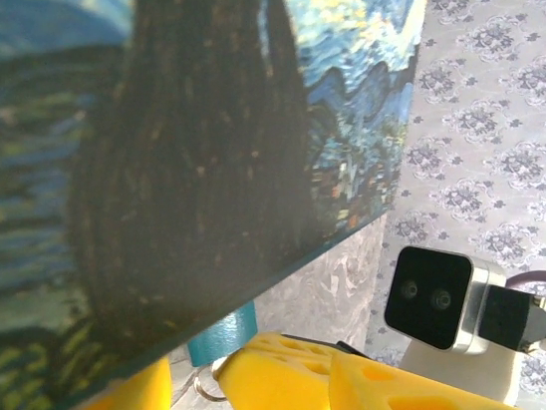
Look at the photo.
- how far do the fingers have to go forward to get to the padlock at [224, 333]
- 0.9in
